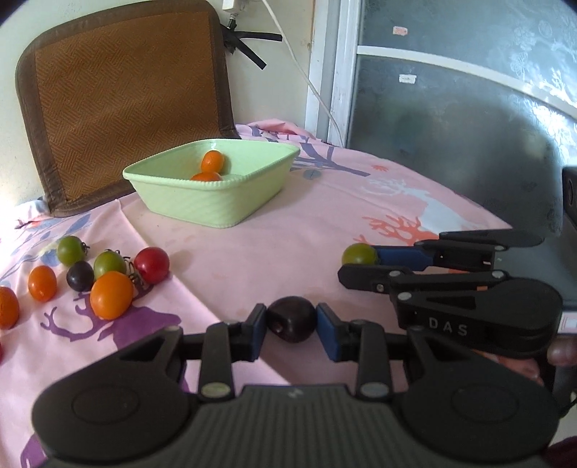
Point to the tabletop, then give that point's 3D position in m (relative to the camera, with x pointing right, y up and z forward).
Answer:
[324, 223], at (0.031, 0.025, 0.272)

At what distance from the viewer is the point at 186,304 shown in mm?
171

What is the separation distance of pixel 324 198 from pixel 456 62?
419 mm

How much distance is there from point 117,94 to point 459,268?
0.51 metres

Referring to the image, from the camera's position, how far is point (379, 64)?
18.98 inches

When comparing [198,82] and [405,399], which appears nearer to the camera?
[405,399]

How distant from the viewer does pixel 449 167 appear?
497 mm

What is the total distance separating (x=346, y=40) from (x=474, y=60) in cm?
30.2

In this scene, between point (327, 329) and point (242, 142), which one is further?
point (242, 142)

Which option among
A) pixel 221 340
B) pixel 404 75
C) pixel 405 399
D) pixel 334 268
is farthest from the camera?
pixel 404 75

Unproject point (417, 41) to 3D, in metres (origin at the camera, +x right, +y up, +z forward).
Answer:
(0.257, 0.434, 0.394)

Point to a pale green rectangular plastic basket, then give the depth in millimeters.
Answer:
(212, 201), 223 millimeters

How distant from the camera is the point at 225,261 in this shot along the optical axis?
8.37 inches

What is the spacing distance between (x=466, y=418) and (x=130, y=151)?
0.51m

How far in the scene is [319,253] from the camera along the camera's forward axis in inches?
9.05

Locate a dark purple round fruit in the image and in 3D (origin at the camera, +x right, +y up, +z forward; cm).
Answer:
(292,323), at (-0.1, -3.8, 13.1)

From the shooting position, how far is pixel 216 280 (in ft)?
0.64

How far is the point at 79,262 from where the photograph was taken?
0.545 feet

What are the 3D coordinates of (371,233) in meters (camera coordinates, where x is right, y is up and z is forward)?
(0.077, 0.015, 0.265)

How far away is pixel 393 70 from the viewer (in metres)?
0.47
